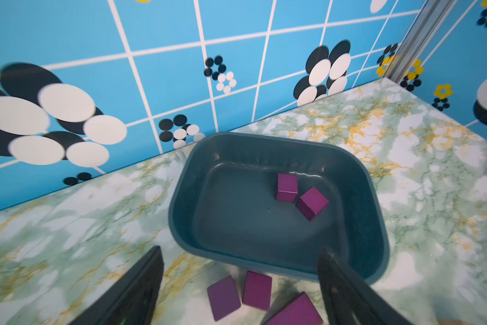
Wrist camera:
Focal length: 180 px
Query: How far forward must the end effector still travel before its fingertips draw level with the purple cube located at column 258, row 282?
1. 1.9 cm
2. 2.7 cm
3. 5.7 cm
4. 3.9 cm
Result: 3.
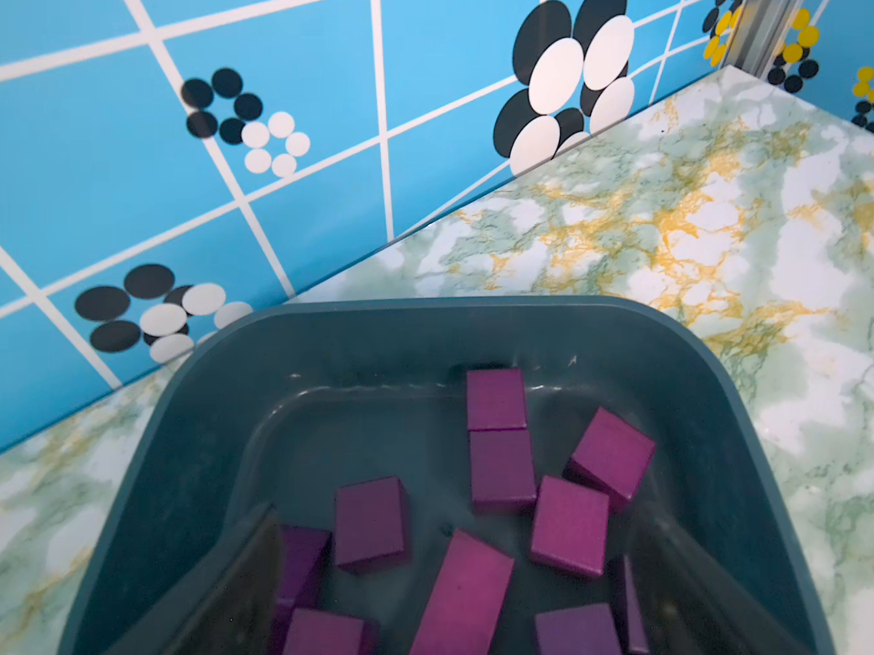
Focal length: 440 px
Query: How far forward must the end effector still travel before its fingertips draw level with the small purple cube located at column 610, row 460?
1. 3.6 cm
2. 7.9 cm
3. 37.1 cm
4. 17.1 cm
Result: 2.
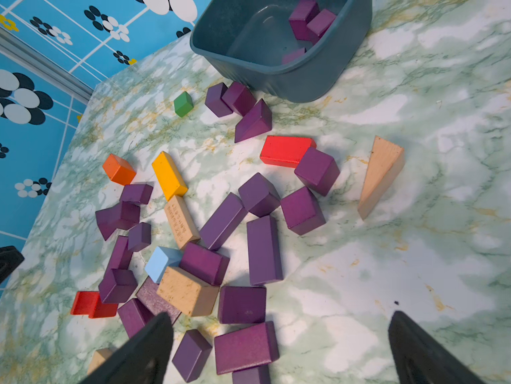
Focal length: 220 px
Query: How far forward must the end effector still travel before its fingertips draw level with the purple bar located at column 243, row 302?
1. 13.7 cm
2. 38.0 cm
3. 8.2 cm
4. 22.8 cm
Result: 3.
